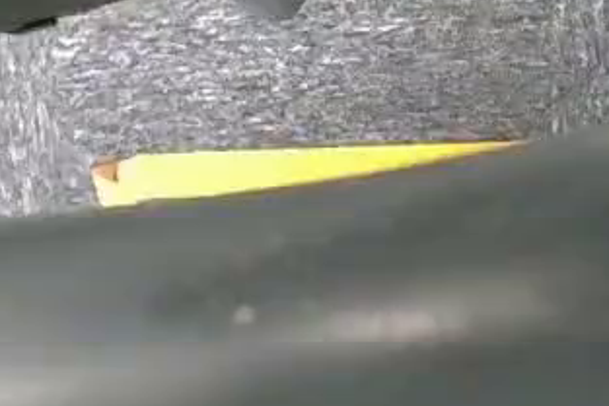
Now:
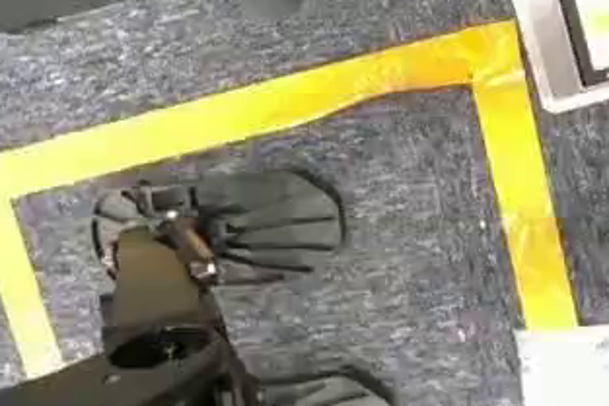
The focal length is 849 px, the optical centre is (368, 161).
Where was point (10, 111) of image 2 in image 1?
[157, 117]
